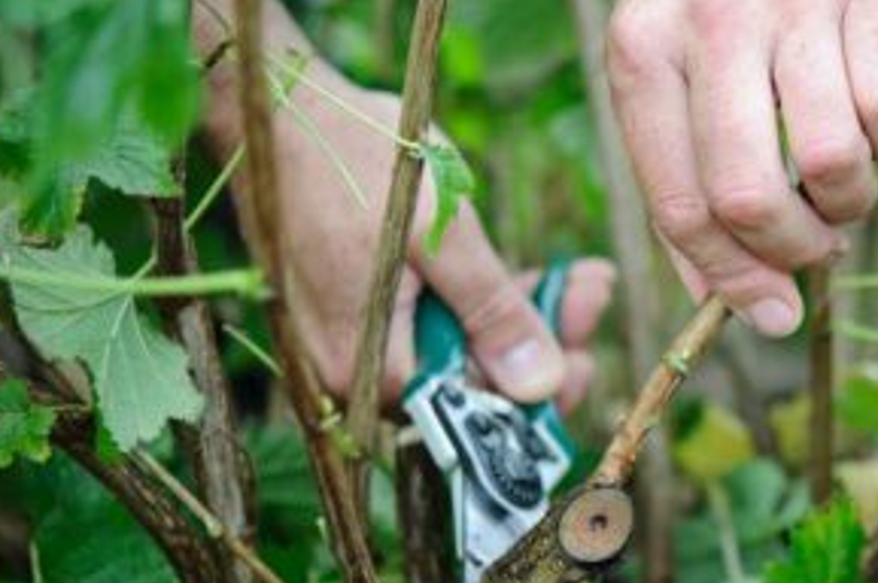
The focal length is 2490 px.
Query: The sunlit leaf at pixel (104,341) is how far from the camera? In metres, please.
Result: Its depth is about 0.68 metres.
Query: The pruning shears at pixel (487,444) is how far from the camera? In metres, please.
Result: Its depth is about 0.79 metres.
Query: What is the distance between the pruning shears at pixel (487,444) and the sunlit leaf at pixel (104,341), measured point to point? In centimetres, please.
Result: approx 15 centimetres
